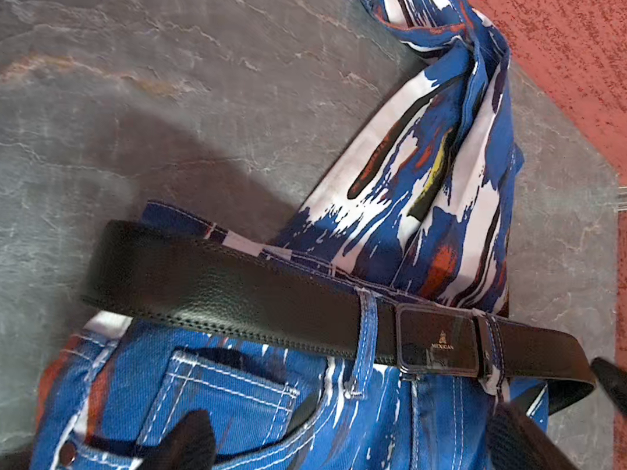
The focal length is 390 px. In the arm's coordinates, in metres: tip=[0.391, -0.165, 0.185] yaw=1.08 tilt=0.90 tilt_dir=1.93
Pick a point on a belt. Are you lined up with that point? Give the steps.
Belt: at (188, 282)
Going straight down, the gripper lands at: (195, 352)
Offset right in the image ≈ -0.007 m
Offset up in the image ≈ 0.030 m
Image right, in the arm's axes = (cos(yaw), sin(yaw)) = (cos(1.08), sin(1.08)) = (0.471, 0.882)
Image up, in the arm's axes = (-sin(yaw), cos(yaw)) = (-0.882, 0.471)
Move = offset right * image right + offset up * image up = -0.007 * (0.471, 0.882) + 0.030 * (-0.882, 0.471) = (-0.030, 0.008) m
New position = tip + move = (0.391, -0.165) + (-0.030, 0.008) = (0.361, -0.157) m
Length of the move = sqrt((-0.030)^2 + 0.008^2) = 0.031 m
Lined up (within 0.02 m)? 0.031 >= 0.02, so no
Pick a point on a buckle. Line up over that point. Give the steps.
Buckle: at (436, 333)
Going straight down, the gripper lands at: (195, 352)
Offset right in the image ≈ 0.164 m
Offset up in the image ≈ -0.006 m, ignoring height (the point only appears above the landing spot because of the viewpoint)
Image right, in the arm's axes = (cos(yaw), sin(yaw)) = (cos(1.08), sin(1.08)) = (0.471, 0.882)
Image up, in the arm's axes = (-sin(yaw), cos(yaw)) = (-0.882, 0.471)
Move = offset right * image right + offset up * image up = 0.164 * (0.471, 0.882) + (-0.006) * (-0.882, 0.471) = (0.083, 0.142) m
New position = tip + move = (0.391, -0.165) + (0.083, 0.142) = (0.474, -0.023) m
Length of the move = sqrt(0.083^2 + 0.142^2) = 0.164 m
Lined up before moving (within 0.02 m)? 0.164 >= 0.02, so no
